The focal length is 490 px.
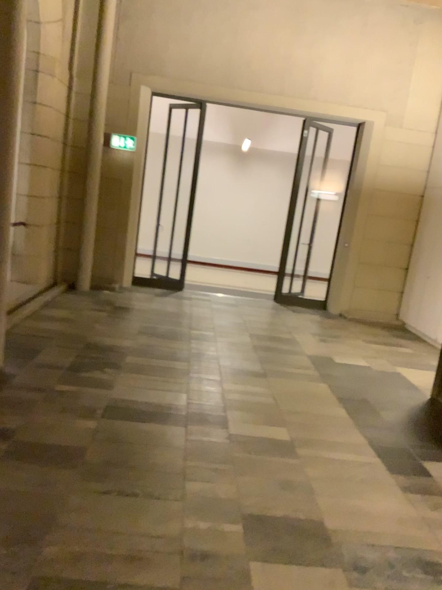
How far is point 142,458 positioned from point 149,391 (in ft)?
3.34

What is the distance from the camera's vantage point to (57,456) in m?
2.85

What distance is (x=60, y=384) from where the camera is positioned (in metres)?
3.84

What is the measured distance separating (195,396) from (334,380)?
1.57m

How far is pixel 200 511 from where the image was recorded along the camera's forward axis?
2.55m

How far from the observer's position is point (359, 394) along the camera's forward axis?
181 inches

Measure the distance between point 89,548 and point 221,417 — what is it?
1.62m

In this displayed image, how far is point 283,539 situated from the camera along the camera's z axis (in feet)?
8.03

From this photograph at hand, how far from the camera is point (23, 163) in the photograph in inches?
157

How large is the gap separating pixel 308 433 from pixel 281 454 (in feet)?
1.48

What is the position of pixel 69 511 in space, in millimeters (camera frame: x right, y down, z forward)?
(-734, 1082, 2398)

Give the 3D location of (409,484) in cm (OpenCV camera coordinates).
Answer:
(121, 125, 315)

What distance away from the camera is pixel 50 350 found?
4.53 meters

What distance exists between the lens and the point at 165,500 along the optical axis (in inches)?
103

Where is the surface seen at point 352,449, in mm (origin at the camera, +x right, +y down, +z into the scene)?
(939, 1143, 3514)

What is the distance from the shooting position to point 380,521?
271cm

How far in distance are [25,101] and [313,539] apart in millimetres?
3691
